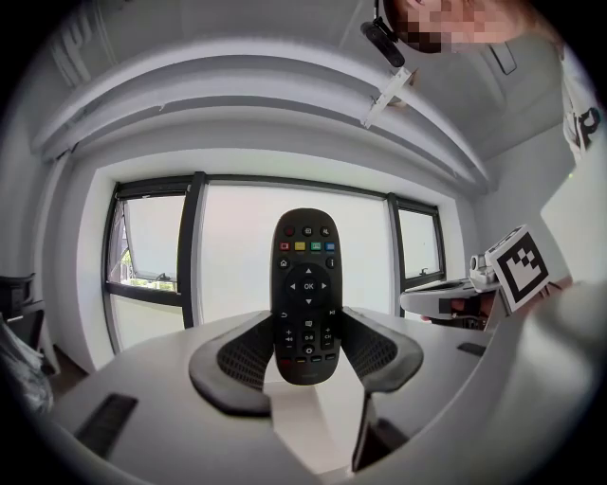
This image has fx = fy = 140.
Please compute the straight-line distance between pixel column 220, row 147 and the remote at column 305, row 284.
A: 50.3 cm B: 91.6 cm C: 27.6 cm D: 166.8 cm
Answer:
B: 91.6 cm
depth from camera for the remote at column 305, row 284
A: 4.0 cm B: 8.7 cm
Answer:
B: 8.7 cm
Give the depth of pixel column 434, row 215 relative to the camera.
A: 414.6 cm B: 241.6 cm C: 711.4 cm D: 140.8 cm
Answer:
D: 140.8 cm
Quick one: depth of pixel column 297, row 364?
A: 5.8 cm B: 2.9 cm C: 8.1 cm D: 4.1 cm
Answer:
C: 8.1 cm
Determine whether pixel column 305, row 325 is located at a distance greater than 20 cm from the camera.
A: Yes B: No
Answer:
B: No
